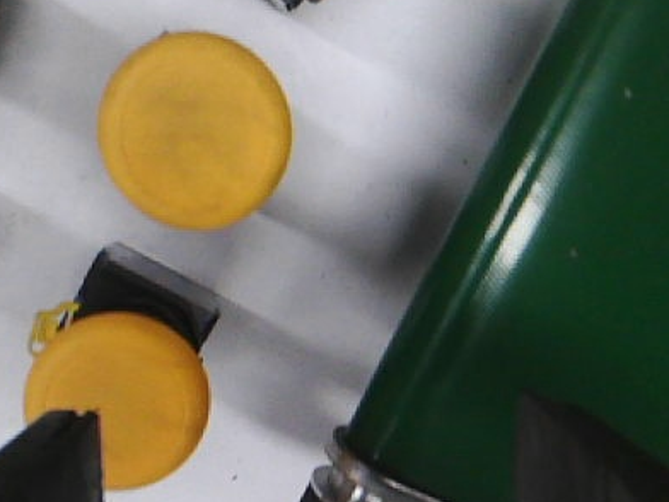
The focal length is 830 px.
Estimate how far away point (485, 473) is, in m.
0.191
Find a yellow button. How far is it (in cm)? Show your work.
Location: (193, 130)
Edges: (195, 33), (195, 227)
Span in pixels = 227 - 33 = 194 px
Real span ≈ 3.8 cm
Distance from the camera = focal length · real span / span in pixels = 830 · 3.8 / 194 = 16.3 cm
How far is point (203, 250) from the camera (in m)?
0.245
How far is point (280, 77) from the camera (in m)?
0.237
